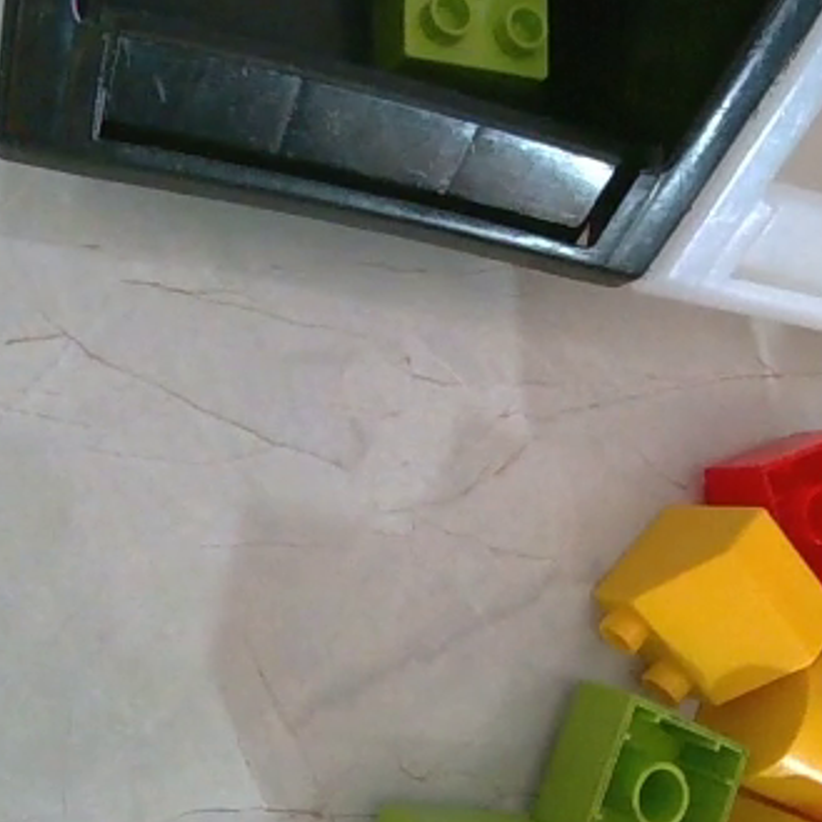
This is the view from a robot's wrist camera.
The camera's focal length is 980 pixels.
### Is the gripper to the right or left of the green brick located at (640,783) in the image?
left

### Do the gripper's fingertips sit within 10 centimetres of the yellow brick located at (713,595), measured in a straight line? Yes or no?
no

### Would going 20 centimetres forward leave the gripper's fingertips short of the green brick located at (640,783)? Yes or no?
no

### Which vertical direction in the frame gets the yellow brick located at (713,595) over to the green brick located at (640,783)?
down

